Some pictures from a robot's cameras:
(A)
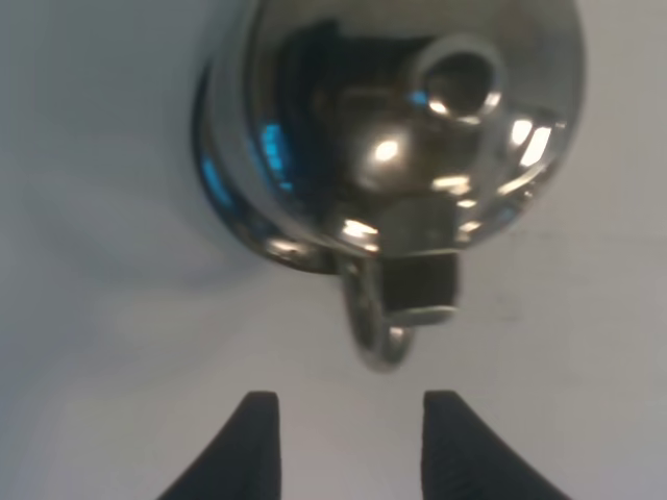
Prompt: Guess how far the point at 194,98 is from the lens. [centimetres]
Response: 21.5 cm

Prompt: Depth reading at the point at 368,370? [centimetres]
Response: 24.1 cm

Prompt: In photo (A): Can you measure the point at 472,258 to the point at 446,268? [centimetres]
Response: 11.0 cm

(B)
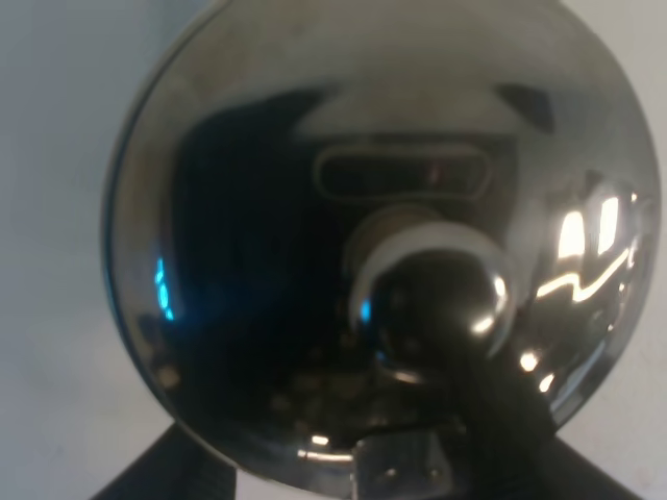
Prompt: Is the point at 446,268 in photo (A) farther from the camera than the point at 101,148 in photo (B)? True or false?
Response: false

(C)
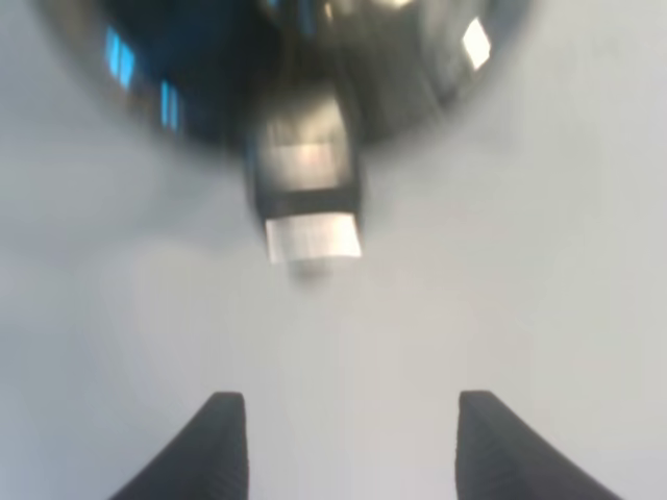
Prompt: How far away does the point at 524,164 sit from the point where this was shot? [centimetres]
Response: 21.4 cm

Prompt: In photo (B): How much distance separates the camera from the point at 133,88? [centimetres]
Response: 17.2 cm

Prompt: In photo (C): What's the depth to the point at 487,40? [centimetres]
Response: 20.0 cm

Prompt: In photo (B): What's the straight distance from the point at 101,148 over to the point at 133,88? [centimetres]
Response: 1.9 cm

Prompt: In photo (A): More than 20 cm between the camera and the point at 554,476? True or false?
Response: true

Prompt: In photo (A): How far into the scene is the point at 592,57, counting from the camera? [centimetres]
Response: 23.3 cm

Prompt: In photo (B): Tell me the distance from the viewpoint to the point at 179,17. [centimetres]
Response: 16.9 cm

